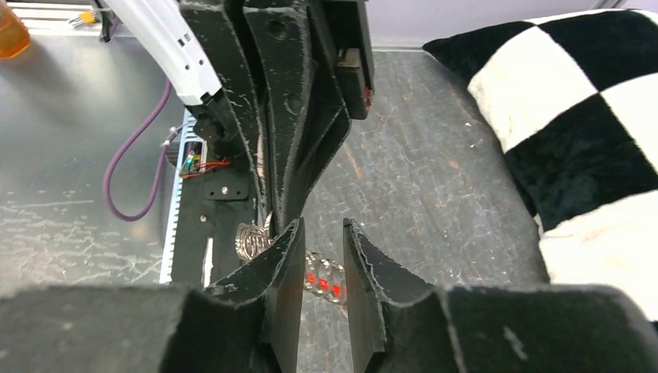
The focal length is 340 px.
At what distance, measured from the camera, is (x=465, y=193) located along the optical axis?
0.557 meters

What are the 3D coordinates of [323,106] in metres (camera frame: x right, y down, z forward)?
(-0.002, -0.043, 0.179)

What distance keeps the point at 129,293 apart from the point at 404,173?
1.817 ft

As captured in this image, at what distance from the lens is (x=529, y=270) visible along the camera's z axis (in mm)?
509

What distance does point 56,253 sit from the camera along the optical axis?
18.20 inches

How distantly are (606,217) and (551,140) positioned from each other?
0.419 ft

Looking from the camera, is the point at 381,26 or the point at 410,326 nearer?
the point at 410,326

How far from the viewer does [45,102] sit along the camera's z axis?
0.565 meters

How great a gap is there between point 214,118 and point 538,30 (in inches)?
19.72

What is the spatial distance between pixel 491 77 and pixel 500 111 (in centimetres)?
6.0

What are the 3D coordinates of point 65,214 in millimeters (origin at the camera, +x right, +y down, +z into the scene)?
(-384, 39, 487)

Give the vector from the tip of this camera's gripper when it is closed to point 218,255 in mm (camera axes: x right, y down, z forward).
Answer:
(-155, 80, 331)

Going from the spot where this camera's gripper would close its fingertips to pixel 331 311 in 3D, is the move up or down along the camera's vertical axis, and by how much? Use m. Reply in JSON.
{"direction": "down", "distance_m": 0.155}

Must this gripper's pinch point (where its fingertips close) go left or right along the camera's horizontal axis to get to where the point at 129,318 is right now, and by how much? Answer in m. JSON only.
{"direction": "left", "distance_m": 0.017}

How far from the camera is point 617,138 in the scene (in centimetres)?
42.5

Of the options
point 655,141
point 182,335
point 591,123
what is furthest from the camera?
point 591,123

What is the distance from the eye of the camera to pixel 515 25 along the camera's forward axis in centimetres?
54.0

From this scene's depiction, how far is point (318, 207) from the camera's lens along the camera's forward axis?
528 mm

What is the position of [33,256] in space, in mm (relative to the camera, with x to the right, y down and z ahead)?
(-405, 94, 459)

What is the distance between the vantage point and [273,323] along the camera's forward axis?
0.068m

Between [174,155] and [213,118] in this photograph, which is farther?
[174,155]

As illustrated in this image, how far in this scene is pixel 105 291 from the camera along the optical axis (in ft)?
0.110

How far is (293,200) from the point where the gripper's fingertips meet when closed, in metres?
0.036

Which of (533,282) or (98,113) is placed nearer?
(533,282)

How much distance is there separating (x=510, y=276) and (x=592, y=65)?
1.046ft

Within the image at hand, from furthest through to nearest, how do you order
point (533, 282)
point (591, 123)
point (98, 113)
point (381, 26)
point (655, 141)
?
point (381, 26) > point (98, 113) > point (533, 282) > point (591, 123) > point (655, 141)

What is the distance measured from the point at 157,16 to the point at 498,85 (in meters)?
0.499
